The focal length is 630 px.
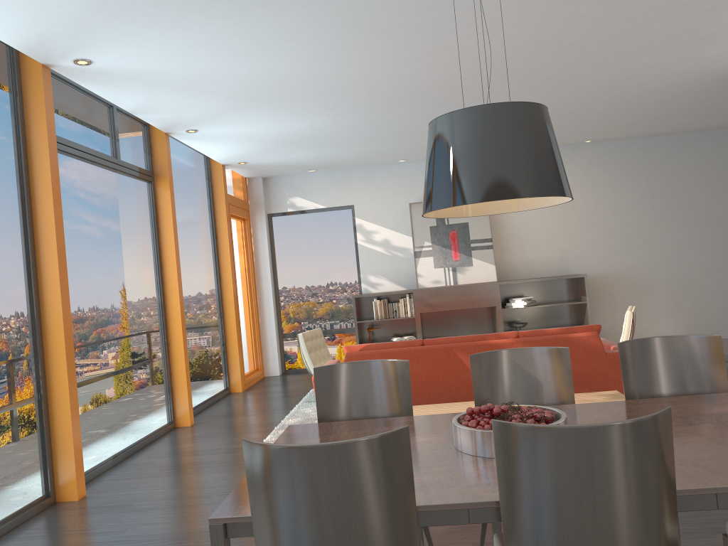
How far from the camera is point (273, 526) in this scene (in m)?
1.71

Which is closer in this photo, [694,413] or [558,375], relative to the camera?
[694,413]

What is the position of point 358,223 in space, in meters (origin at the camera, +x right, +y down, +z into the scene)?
(-0.08, -0.69, 9.98)

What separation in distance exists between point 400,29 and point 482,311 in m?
5.36

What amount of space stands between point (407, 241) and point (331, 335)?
6.34 ft

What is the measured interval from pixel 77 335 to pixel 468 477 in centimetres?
400

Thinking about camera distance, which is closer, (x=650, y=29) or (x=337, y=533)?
(x=337, y=533)

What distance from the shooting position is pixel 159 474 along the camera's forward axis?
4.96m

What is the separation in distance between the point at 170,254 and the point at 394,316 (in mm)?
3751

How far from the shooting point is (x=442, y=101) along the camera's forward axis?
6544 mm

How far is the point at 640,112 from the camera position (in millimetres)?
7921

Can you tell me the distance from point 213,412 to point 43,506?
3.02 m

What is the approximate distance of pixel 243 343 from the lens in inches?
366

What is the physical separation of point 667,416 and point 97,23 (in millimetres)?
3920

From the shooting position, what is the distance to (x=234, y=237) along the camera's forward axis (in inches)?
367

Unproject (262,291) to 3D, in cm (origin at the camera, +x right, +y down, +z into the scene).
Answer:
(-160, 38, 997)

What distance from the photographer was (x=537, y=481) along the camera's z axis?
163cm

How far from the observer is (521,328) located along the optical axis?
927 centimetres

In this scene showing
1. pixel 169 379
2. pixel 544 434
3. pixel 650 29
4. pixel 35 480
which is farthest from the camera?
pixel 169 379

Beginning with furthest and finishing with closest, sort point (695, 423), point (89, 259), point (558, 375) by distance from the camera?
point (89, 259)
point (558, 375)
point (695, 423)

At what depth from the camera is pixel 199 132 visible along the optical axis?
6891mm

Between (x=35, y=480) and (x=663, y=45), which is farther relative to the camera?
(x=663, y=45)

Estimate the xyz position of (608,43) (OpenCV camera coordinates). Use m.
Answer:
(2.03, -1.86, 5.25)
